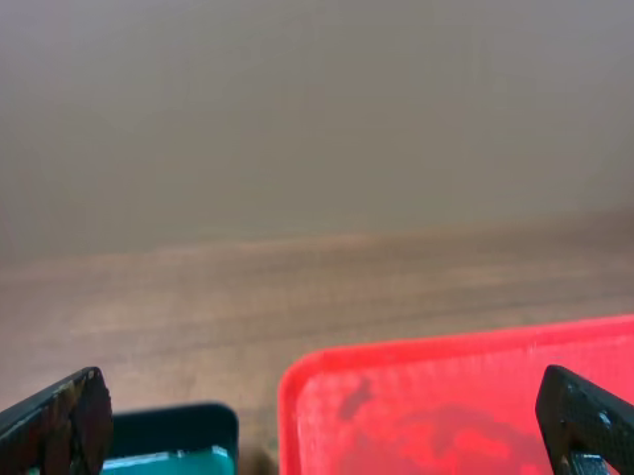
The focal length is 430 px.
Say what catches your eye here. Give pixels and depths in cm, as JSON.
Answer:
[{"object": "tray", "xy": [498, 395], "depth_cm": 33.8}]

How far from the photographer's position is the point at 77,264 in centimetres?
59.3

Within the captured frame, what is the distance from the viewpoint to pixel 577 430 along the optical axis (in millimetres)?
80

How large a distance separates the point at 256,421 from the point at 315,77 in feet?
1.327

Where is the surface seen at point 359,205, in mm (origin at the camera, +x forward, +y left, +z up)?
(624, -63, 47)

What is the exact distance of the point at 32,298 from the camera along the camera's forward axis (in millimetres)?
522

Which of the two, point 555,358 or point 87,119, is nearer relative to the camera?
point 555,358

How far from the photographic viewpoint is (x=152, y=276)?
554 millimetres

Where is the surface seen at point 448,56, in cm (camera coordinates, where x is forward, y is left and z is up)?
(54.1, -16.8, 23.2)

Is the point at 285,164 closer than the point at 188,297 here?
No

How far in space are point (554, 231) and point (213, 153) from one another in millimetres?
485

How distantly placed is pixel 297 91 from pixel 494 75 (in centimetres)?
26.0

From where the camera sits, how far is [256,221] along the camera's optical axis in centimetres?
62.1

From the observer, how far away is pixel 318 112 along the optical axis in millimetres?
559

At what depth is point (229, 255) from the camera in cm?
59.5

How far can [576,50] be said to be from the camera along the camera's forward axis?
0.550m

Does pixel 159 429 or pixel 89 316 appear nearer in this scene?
pixel 159 429

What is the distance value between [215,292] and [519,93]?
475 millimetres
